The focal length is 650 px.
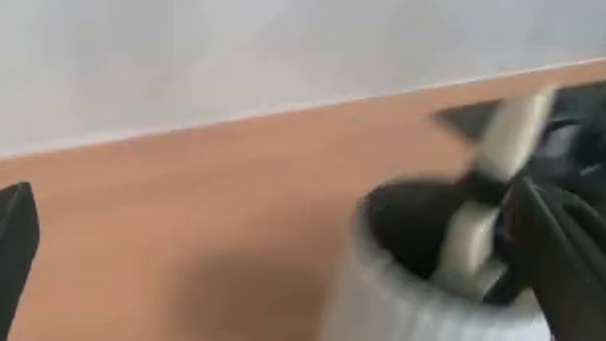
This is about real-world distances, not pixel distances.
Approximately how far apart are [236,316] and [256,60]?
0.425m

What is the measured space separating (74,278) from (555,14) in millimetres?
959

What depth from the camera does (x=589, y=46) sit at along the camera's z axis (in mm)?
1304

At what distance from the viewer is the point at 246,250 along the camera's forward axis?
673 millimetres

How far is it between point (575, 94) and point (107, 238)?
0.854 metres

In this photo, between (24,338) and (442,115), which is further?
(442,115)

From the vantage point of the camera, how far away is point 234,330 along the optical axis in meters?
0.579

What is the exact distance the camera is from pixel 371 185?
0.787 metres

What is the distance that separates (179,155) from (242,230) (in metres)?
0.155

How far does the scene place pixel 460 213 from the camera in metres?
0.437

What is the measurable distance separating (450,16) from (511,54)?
0.631 feet

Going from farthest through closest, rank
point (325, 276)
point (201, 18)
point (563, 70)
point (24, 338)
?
point (563, 70) → point (201, 18) → point (325, 276) → point (24, 338)

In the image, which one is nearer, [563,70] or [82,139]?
[82,139]

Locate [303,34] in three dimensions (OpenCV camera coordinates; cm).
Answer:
(-0.3, -18.8, 92.8)

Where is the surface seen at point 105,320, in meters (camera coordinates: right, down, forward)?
(-0.178, 0.134, 0.557)

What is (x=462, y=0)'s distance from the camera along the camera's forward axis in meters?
1.057

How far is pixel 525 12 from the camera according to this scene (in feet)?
3.783

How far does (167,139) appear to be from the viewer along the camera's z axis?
0.818 meters

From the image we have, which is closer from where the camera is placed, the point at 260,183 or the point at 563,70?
the point at 260,183

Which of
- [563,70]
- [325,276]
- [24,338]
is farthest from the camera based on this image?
[563,70]

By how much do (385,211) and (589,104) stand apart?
807mm

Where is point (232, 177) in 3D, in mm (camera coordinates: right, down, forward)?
(-87, 8, 776)

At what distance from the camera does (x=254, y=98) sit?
940mm
